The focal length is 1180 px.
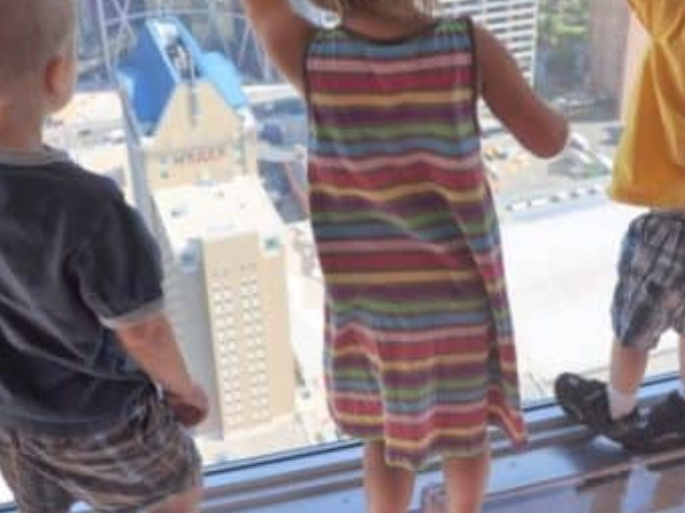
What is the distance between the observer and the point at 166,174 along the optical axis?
78.4 inches

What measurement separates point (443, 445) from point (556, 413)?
729 mm

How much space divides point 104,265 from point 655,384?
4.69 feet

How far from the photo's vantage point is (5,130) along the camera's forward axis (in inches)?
49.9

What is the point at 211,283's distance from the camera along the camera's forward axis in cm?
207

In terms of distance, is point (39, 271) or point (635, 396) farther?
point (635, 396)

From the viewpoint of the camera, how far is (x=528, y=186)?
217 centimetres

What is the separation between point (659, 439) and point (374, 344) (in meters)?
0.88

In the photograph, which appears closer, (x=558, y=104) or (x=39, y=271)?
(x=39, y=271)

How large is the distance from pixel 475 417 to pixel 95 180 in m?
0.62

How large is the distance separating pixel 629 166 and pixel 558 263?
47 centimetres

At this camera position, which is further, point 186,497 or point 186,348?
point 186,348

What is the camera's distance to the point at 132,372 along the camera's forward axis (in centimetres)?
144

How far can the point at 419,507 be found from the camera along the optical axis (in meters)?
2.11

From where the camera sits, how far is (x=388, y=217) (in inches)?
57.8

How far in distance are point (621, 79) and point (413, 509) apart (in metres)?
0.85

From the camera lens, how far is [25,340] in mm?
1374

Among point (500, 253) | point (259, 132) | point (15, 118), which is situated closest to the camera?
point (15, 118)

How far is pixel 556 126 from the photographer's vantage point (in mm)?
1445

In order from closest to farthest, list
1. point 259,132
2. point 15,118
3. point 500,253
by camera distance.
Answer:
1. point 15,118
2. point 500,253
3. point 259,132

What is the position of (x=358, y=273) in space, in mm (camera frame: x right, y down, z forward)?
(21, 22, 1504)

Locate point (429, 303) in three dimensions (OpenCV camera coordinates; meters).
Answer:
(0.11, 0.06, 1.50)

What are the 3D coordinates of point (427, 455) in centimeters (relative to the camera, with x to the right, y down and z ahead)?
(12, 27, 161)
